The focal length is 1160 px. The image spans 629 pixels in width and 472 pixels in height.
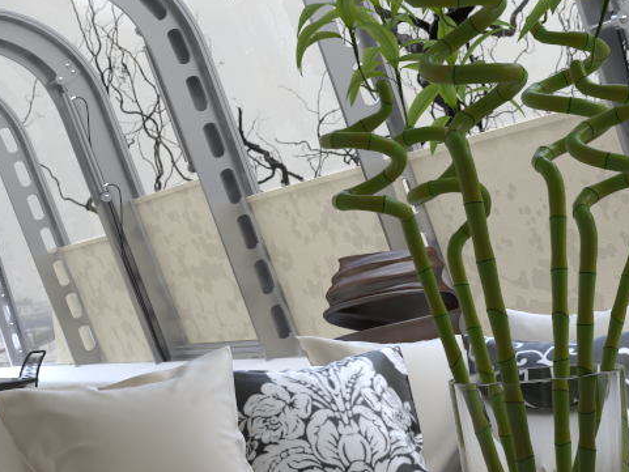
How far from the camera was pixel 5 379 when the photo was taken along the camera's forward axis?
7411 millimetres

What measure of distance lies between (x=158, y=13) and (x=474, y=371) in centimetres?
433

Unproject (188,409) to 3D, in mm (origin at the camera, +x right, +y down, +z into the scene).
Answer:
(-292, 405, 2671)

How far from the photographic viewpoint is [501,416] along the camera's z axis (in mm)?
1307

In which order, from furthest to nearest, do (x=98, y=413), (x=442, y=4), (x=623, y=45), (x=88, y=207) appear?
(x=88, y=207), (x=623, y=45), (x=98, y=413), (x=442, y=4)

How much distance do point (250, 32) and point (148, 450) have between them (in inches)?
171

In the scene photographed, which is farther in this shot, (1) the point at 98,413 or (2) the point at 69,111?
(2) the point at 69,111

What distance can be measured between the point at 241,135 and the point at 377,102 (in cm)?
143

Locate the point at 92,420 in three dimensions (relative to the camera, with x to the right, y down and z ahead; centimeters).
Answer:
(-51, 42, 261)

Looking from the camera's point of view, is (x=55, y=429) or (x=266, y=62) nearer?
(x=55, y=429)

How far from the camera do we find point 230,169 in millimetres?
7091

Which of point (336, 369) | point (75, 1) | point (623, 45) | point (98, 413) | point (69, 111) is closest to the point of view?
point (98, 413)

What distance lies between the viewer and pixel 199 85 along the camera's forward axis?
23.4 ft

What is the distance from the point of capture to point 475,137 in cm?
539

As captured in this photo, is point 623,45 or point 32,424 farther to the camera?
point 623,45

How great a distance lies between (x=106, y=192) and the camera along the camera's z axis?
815 cm

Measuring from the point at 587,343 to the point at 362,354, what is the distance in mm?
1858

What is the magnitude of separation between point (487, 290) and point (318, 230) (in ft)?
17.4

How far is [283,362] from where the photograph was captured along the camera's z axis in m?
6.90

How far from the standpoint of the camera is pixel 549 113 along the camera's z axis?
512 cm

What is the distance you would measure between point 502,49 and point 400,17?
367cm

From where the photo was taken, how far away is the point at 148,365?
8461 mm

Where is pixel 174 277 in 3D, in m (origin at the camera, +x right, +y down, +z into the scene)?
(-1.00, 0.30, 8.20)
